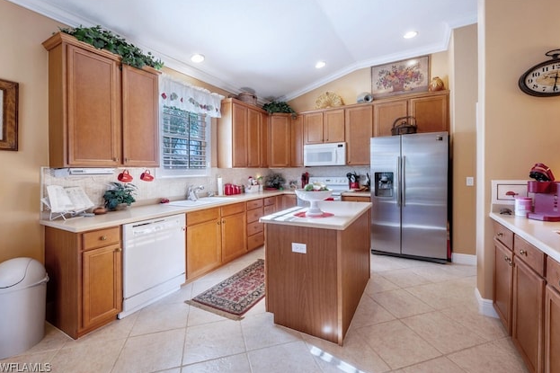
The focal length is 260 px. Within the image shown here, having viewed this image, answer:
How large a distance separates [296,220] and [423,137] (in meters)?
2.55

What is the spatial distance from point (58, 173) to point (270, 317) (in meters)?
2.29

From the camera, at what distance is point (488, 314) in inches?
88.9

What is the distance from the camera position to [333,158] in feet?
15.0

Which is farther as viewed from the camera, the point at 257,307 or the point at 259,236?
the point at 259,236

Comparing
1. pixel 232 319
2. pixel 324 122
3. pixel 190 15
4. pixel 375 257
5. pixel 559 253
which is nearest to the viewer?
pixel 559 253

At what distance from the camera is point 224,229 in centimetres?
339

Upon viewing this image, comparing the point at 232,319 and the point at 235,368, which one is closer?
the point at 235,368

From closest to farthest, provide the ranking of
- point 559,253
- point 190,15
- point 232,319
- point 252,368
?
1. point 559,253
2. point 252,368
3. point 232,319
4. point 190,15

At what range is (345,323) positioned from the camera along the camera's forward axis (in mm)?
1966

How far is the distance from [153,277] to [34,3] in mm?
2567

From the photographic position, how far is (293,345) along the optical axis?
188cm

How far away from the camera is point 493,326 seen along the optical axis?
2.10m

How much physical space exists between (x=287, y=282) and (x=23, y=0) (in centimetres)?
314

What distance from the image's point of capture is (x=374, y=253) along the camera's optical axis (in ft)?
13.0

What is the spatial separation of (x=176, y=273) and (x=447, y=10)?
4.40 metres

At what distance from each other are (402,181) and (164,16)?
3.50 metres

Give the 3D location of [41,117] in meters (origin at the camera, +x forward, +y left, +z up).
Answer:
(2.19, 2.06, 0.60)

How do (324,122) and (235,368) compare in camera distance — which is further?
(324,122)

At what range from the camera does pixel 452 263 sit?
3559 millimetres

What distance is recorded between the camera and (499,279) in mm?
2079

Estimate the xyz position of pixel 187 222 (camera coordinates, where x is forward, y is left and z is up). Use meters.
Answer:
(2.82, 1.03, -0.40)

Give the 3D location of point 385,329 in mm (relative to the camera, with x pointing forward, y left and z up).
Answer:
(2071, -847, -1153)
